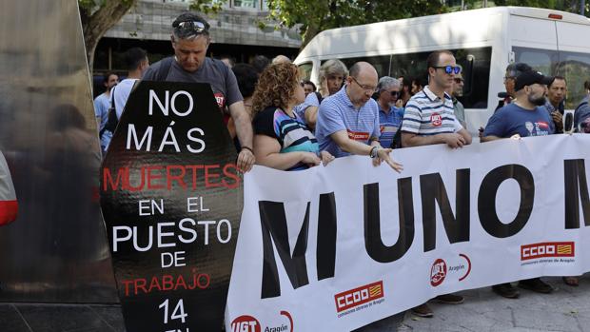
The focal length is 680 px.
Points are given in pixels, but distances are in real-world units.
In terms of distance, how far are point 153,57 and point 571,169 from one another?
813 inches

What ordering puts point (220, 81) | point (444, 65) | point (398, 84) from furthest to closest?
point (398, 84)
point (444, 65)
point (220, 81)

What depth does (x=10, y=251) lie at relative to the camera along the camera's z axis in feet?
14.5

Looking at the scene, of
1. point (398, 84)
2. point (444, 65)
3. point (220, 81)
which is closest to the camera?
point (220, 81)

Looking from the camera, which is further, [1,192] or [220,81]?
[220,81]

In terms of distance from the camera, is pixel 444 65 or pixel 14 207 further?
pixel 444 65

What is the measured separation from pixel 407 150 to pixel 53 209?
2.40m

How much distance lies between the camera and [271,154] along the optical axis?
12.9 ft

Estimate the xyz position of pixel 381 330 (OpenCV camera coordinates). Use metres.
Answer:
(0.57, 1.08, 4.48)

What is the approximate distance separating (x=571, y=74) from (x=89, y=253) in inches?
310

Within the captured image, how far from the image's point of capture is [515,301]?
5176 millimetres

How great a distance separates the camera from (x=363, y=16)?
1902 cm

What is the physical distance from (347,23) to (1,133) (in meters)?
15.3

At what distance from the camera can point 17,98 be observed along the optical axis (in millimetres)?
4316

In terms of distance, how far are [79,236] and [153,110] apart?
156cm

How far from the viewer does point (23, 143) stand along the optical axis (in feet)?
14.3

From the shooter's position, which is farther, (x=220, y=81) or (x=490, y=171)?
(x=490, y=171)

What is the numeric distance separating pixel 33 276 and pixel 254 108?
185 centimetres

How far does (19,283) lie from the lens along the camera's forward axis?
14.6ft

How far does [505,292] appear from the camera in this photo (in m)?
5.26

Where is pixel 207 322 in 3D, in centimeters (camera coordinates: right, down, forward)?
(-45, 80, 349)

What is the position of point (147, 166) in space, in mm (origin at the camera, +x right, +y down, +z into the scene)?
(-714, 0, 3289)

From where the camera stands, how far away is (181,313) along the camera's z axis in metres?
3.42
